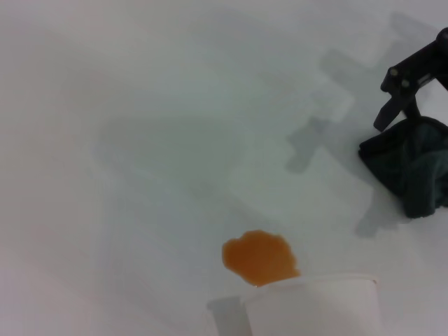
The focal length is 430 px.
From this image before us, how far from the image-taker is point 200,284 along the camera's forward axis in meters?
0.26

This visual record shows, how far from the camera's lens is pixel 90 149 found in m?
0.29

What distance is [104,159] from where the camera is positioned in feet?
0.95

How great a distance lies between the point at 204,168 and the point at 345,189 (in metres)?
0.12

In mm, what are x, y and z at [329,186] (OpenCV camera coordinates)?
(87, 13, 337)

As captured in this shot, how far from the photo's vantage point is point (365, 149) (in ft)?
1.19

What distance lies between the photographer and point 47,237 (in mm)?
248

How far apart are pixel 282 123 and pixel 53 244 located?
0.21 m

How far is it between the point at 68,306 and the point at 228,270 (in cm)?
9.5

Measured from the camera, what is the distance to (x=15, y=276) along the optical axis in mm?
231

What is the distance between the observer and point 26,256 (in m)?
0.24

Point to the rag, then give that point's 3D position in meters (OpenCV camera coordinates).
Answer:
(412, 172), at (0.146, 0.002, 0.327)

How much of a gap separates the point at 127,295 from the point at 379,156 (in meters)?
0.23

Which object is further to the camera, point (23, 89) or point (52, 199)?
point (23, 89)

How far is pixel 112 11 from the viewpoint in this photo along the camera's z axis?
382 mm

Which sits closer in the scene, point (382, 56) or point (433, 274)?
point (433, 274)

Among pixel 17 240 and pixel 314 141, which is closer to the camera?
pixel 17 240

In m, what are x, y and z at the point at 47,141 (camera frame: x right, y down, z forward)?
(-0.114, -0.019, 0.286)
